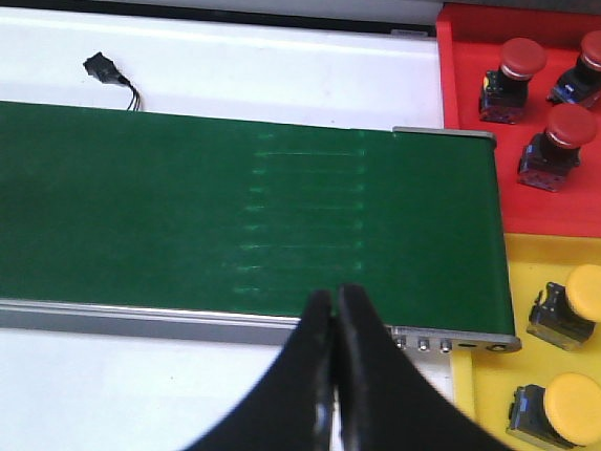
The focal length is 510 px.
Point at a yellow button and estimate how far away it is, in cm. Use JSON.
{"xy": [577, 404], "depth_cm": 28.7}
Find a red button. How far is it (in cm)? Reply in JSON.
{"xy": [572, 123], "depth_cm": 39.0}
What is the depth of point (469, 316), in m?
0.32
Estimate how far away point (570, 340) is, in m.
0.36
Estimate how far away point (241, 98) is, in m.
0.49
